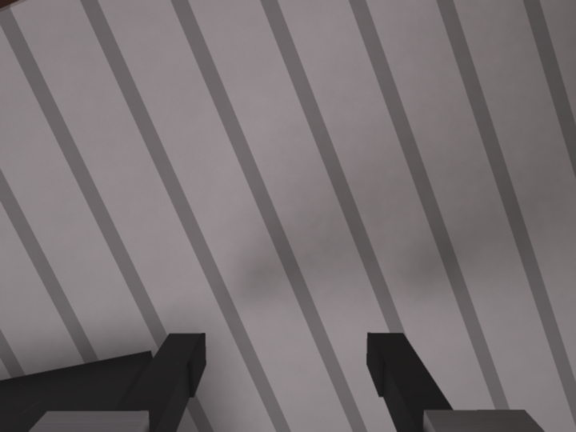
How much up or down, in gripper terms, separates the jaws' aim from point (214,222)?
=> Jog 0.035 m up.
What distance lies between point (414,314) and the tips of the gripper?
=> approx 0.061 m
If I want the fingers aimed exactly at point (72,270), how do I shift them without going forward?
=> Shift it 0.080 m to the left and 0.016 m up.
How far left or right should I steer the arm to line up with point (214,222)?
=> Probably 0.027 m to the left.
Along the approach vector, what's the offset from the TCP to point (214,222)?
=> 0.032 m forward.
